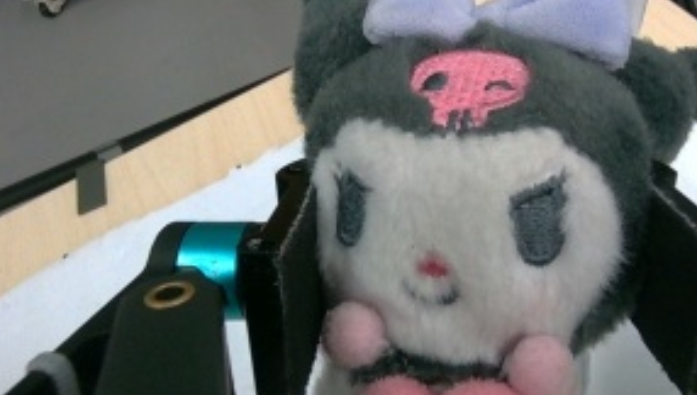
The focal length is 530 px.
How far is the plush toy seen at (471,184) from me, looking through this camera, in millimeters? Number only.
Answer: 59
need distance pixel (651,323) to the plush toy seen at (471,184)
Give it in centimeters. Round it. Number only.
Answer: 4
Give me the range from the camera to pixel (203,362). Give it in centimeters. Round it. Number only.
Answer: 6
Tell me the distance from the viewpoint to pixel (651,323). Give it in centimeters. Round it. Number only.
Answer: 8
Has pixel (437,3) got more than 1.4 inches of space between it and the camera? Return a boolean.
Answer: true
